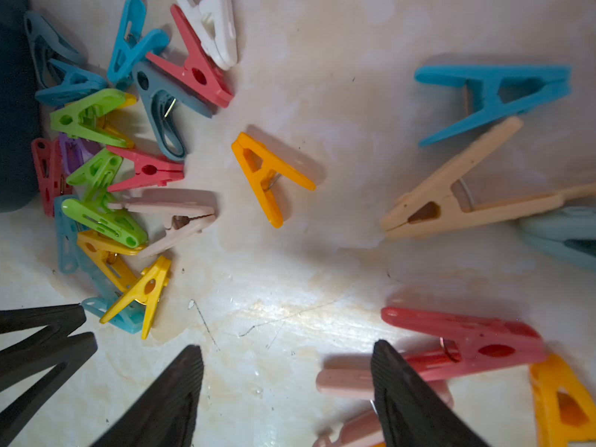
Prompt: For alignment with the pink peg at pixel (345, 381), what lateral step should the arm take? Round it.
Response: 3 centimeters right.

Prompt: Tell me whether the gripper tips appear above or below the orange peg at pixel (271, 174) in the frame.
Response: The gripper tips appear below the orange peg at pixel (271, 174) in the frame.

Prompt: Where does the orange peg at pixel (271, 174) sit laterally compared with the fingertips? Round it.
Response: 1 centimeter left.

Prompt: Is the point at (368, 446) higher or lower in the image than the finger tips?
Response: In the image, the point at (368, 446) appears lower than the finger tips.

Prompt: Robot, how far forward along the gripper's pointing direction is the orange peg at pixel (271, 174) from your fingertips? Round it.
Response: 7 centimeters.

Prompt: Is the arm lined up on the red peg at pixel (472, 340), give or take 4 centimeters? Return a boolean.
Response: False

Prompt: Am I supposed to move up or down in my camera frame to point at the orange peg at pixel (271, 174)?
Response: Up.

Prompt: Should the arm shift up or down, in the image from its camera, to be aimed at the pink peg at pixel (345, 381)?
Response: Down.

